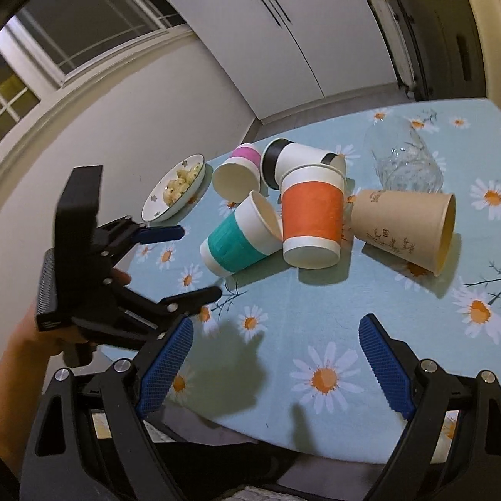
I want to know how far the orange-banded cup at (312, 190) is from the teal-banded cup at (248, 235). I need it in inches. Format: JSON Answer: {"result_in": 3.1}
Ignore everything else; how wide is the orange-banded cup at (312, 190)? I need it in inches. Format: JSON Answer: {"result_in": 2.3}
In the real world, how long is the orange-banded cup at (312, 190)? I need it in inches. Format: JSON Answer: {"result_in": 4.2}
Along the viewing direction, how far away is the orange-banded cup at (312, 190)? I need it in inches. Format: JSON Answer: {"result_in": 8.7}
